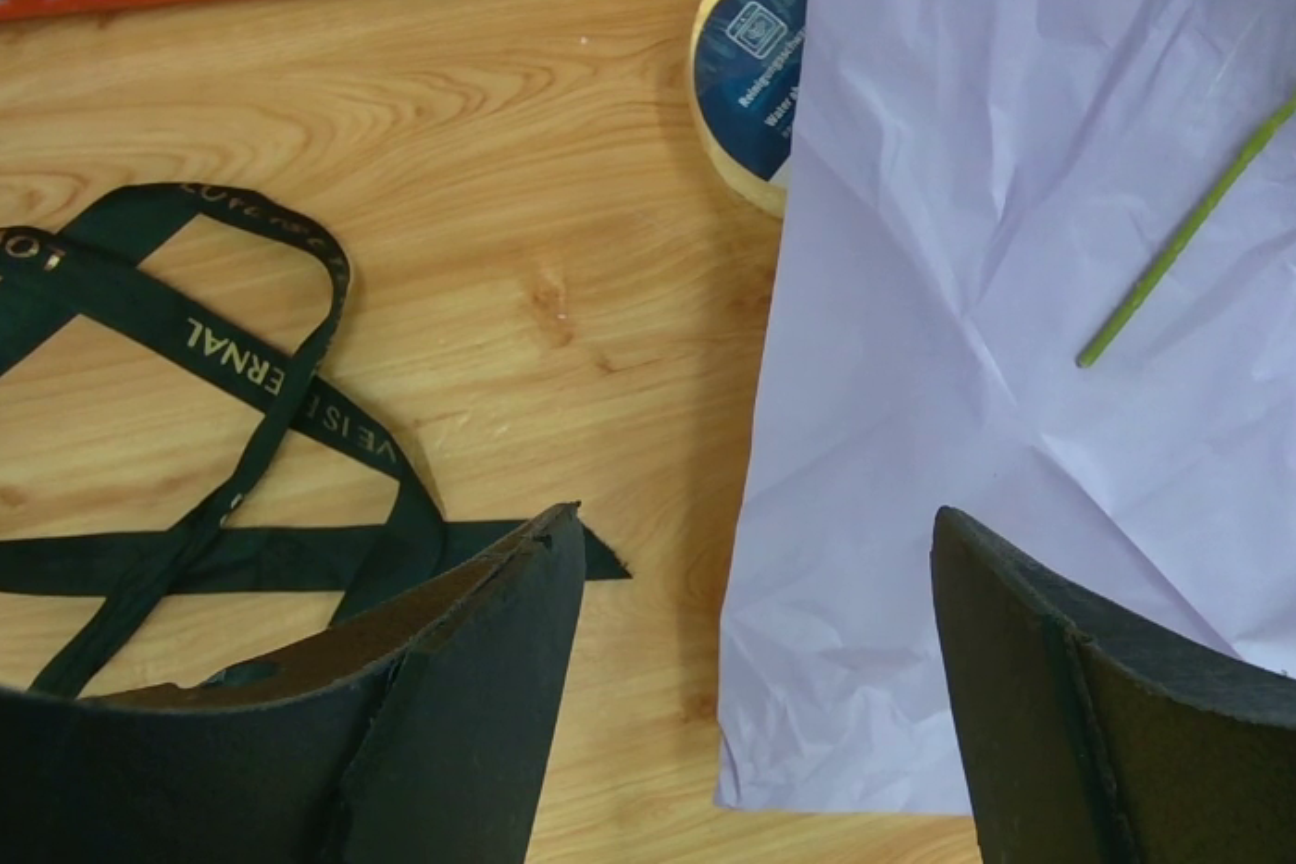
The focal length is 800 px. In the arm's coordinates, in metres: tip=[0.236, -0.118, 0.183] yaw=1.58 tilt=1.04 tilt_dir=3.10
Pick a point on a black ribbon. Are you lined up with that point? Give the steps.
Black ribbon: at (204, 346)
Where the gripper would land if lowered vertically: (716, 533)
Offset right in the image: about -0.199 m
Offset up in the image: about 0.068 m
Image right, in the arm's axes = (cos(yaw), sin(yaw)) = (cos(1.58), sin(1.58)) = (-0.009, 1.000)
Image up, in the arm's axes = (-sin(yaw), cos(yaw)) = (-1.000, -0.009)
Move = offset right * image right + offset up * image up = -0.199 * (-0.009, 1.000) + 0.068 * (-1.000, -0.009) = (-0.066, -0.200) m
Target = tip + move = (0.236, -0.118) + (-0.066, -0.200) = (0.170, -0.318) m
Distance to move = sqrt((-0.066)^2 + (-0.200)^2) = 0.211 m
Lined up (within 0.02 m)? 0.211 >= 0.02, so no
